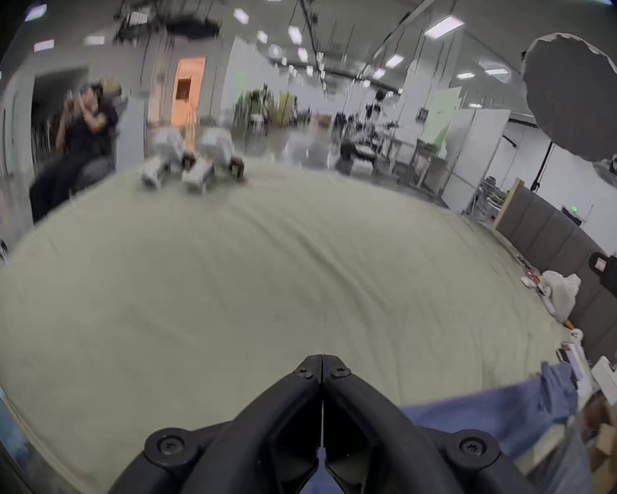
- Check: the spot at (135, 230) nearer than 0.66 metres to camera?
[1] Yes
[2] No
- [1] Yes
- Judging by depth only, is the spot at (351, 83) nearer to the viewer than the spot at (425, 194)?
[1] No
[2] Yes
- [1] No
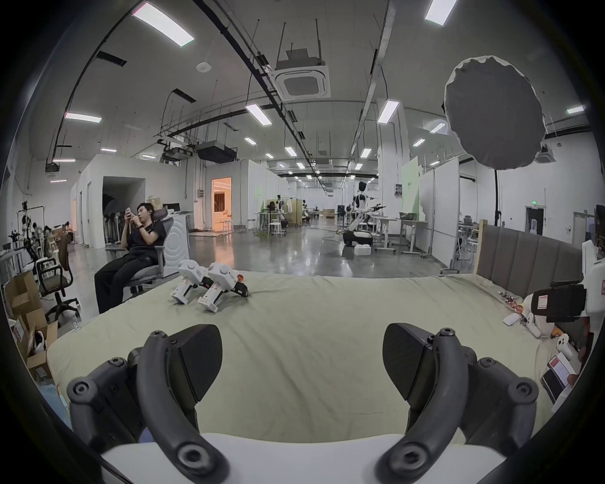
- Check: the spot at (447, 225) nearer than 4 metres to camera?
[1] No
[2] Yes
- [2] Yes
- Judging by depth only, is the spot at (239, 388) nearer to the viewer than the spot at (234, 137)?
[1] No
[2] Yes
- [2] Yes
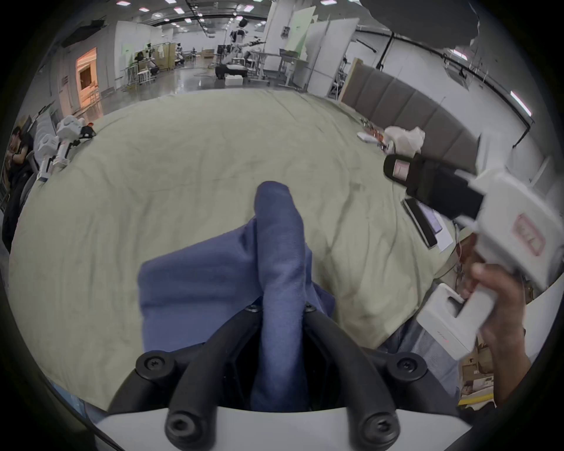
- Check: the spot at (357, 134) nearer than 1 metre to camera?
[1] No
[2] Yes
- [2] Yes
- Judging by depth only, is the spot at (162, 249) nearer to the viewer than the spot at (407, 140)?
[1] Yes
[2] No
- [1] Yes
